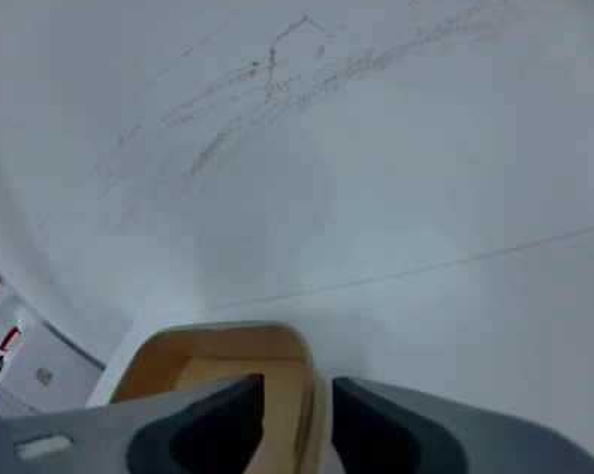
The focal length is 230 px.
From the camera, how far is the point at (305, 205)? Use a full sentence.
The point at (305, 205) has a depth from the camera of 152 mm.

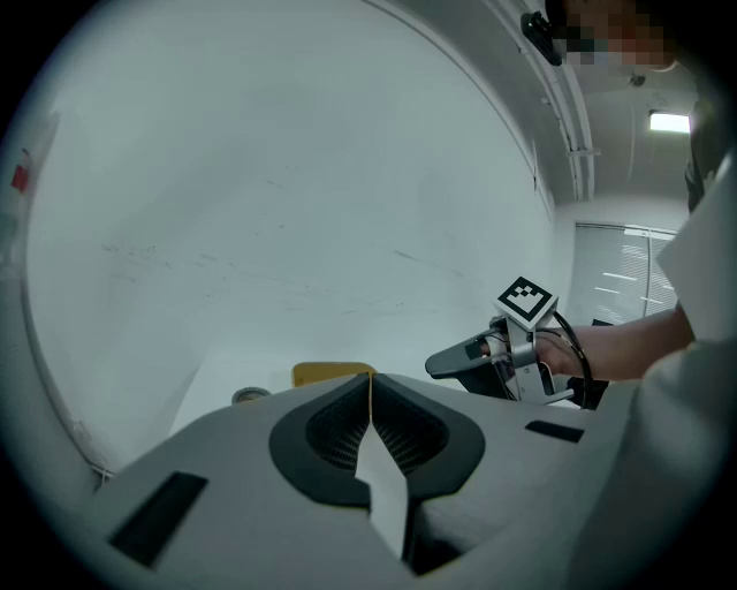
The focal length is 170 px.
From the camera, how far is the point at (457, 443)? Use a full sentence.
The point at (457, 443) has a depth from the camera of 45 mm.

